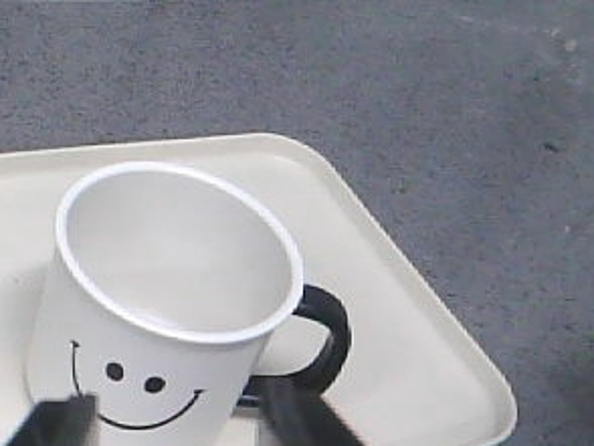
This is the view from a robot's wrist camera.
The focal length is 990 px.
Question: distance from camera to point (526, 333)? Roughly is fine. Spell it out.
Answer: Fifty-four centimetres

Question: How far are point (291, 87) and point (526, 333) from each other? Roughly is fine. Spell it out.
Answer: Twenty-two centimetres

Question: How far is point (336, 396) away from point (126, 344)? Roughly is fine. Spell it out.
Answer: Fourteen centimetres

Question: Distance of point (475, 275) relative to point (558, 47)? Roughly is fine. Spell it out.
Answer: Thirty-five centimetres

Question: In this picture, how far from the camera is point (336, 396)? Roughly is fine. Spell it out.
Answer: Forty-five centimetres

Question: Checking: how far is point (31, 216) from my camera right now? Roughly is fine. Spell it out.
Answer: Forty-six centimetres

Question: Of point (558, 47) and point (291, 87), is the latter farther from the camera?
Answer: No

Question: how much behind point (126, 344) is point (475, 275)
Roughly is fine. Spell it out.
Answer: Twenty-three centimetres

